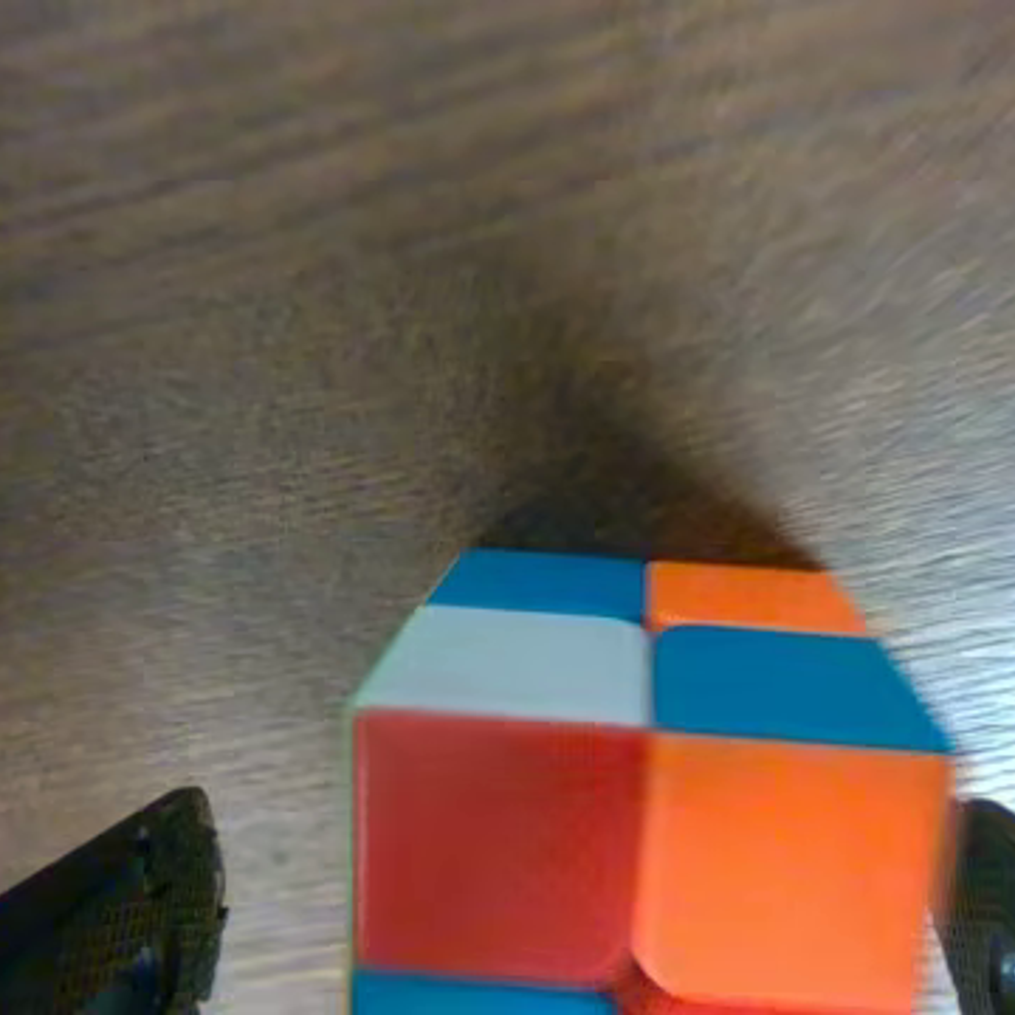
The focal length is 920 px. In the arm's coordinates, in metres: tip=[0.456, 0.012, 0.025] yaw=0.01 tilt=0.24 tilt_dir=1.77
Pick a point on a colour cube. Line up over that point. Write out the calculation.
Colour cube: pixel (655, 751)
Where the gripper would land: (584, 839)
Offset right in the picture: about 0.007 m
Offset up in the picture: about 0.019 m
Picture right, in the arm's axes = (cos(yaw), sin(yaw)) = (cos(0.01), sin(0.01)) = (1.000, 0.010)
Picture up, in the arm's axes = (-sin(yaw), cos(yaw)) = (-0.010, 1.000)
Move = offset right * picture right + offset up * picture up = 0.007 * (1.000, 0.010) + 0.019 * (-0.010, 1.000) = (0.007, 0.019) m
Target = tip + move = (0.456, 0.012) + (0.007, 0.019) = (0.463, 0.031) m
Length of the move = sqrt(0.007^2 + 0.019^2) = 0.02025 m
Lined up before the move (within 0.02 m)? 0.02025 >= 0.02, so no
